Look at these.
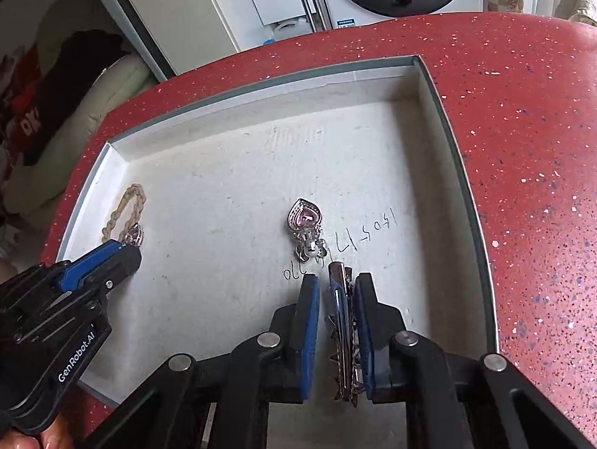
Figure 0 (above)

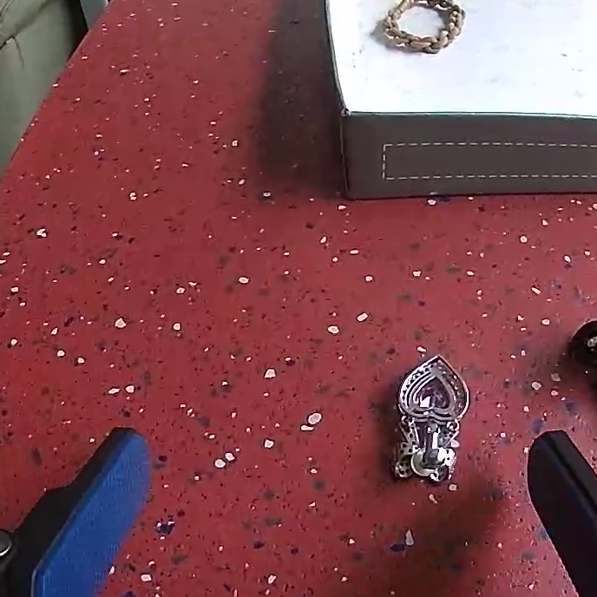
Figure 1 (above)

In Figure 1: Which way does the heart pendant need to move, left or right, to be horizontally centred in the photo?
Left
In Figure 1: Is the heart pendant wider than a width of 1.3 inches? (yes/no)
No
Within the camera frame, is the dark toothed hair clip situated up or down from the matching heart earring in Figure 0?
Down
